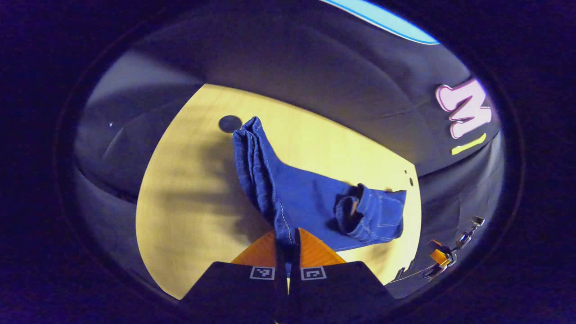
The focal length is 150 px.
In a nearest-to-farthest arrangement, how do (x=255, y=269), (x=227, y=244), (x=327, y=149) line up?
1. (x=255, y=269)
2. (x=227, y=244)
3. (x=327, y=149)

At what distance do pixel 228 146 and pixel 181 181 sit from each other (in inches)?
4.85

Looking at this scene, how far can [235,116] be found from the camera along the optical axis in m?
0.296

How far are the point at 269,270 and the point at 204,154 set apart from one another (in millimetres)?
256

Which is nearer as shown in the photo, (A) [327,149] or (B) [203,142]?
(B) [203,142]

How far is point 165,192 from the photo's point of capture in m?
0.191

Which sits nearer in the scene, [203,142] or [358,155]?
[203,142]

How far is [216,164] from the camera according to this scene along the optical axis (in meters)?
0.248

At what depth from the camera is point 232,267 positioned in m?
0.059

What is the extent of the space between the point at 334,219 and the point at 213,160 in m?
0.272

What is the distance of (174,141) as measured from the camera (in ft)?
0.745

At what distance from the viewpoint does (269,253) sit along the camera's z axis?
0.082m

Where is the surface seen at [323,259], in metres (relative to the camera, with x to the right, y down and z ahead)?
(0.024, 0.071, 0.074)

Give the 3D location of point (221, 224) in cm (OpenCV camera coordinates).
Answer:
(-11.5, 11.6, 21.3)

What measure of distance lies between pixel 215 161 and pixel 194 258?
0.218m

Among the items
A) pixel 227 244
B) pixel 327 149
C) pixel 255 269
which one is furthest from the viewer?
pixel 327 149

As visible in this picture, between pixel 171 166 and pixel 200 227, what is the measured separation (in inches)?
5.56

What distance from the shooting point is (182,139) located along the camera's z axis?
0.236m

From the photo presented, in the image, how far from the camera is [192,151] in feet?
0.780

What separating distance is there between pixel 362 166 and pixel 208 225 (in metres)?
0.420

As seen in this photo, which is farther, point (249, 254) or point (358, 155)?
point (358, 155)

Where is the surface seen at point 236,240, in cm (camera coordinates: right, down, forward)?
(-9.1, 14.9, 21.0)

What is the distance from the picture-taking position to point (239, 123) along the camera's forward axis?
0.294m
